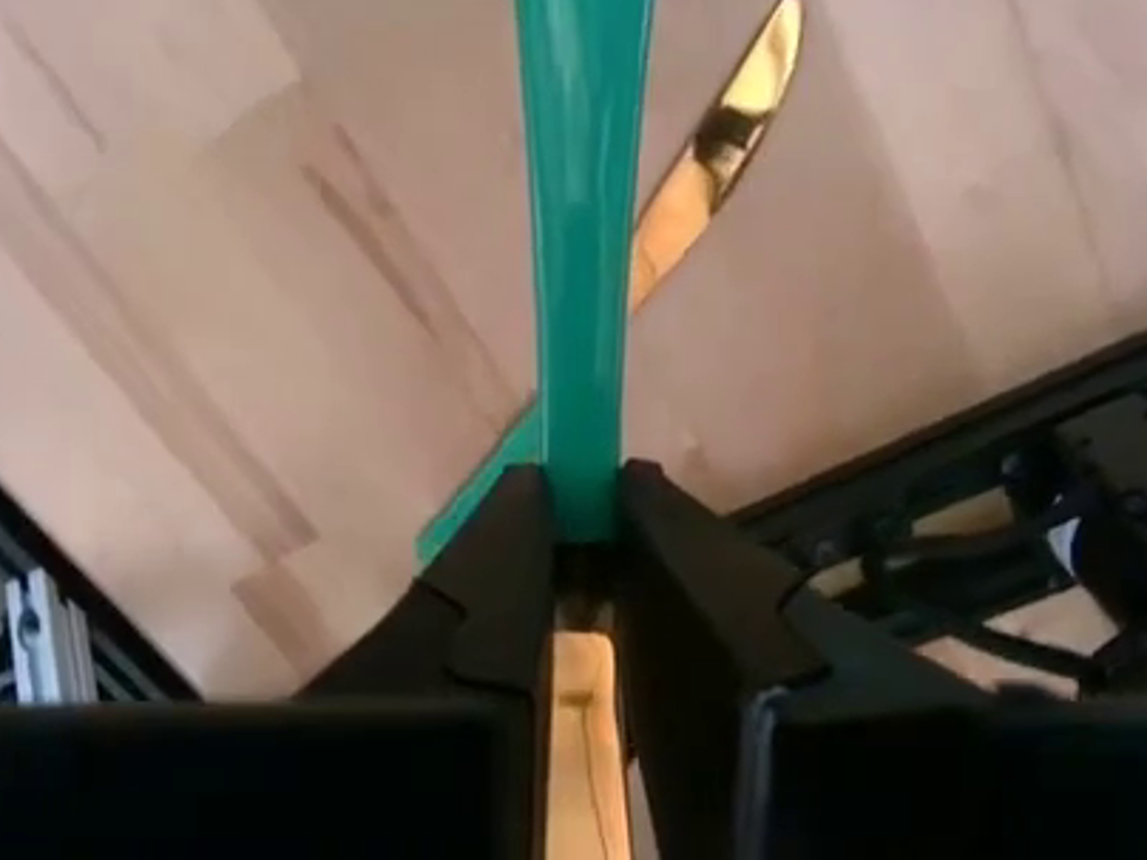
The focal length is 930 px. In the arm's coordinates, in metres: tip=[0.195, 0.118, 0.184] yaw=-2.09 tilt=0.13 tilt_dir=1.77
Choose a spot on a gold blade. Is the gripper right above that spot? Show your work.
Gold blade: at (702, 180)
Spot straight below the gripper: (596, 134)
Gap right in the picture ≈ 0.033 m
Gap up in the picture ≈ -0.014 m
Picture right, in the arm's axes = (cos(yaw), sin(yaw)) = (cos(-2.09), sin(-2.09)) = (-0.496, -0.868)
Picture up, in the arm's axes = (-sin(yaw), cos(yaw)) = (0.868, -0.496)
Move = gap right × picture right + gap up × picture up = 0.033 × (-0.496, -0.868) + (-0.014) × (0.868, -0.496) = (-0.029, -0.022) m
New position = tip + move = (0.195, 0.118) + (-0.029, -0.022) = (0.166, 0.096) m
Length of the move = √((-0.029)² + (-0.022)²) = 0.036 m
Lined up (within 0.02 m)? 0.036 ≥ 0.02, so no
